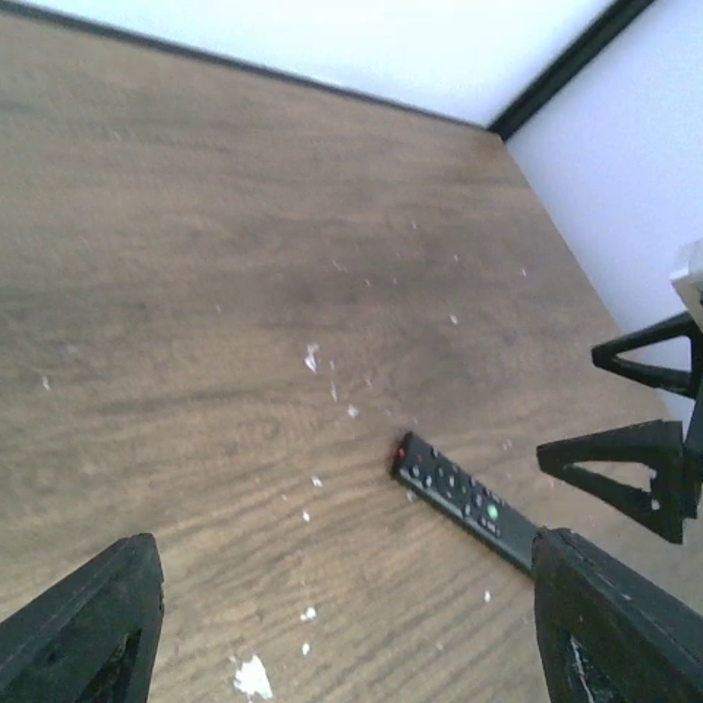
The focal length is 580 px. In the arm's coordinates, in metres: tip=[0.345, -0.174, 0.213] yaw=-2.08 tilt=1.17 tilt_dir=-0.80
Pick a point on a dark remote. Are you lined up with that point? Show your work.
Dark remote: at (422, 469)
Spot straight below the gripper: (66, 692)
Offset right in the image ~ 0.189 m
Offset up in the image ~ 0.142 m
Image right, in the arm's axes = (cos(yaw), sin(yaw)) = (cos(-2.08), sin(-2.08)) = (-0.487, -0.873)
Image up, in the arm's axes = (-sin(yaw), cos(yaw)) = (0.873, -0.487)
Move = offset right * image right + offset up * image up = 0.189 * (-0.487, -0.873) + 0.142 * (0.873, -0.487) = (0.032, -0.234) m
New position = tip + move = (0.345, -0.174) + (0.032, -0.234) = (0.377, -0.408) m
Length of the move = sqrt(0.032**2 + (-0.234)**2) = 0.236 m
Lined up (within 0.02 m)? 0.236 >= 0.02, so no
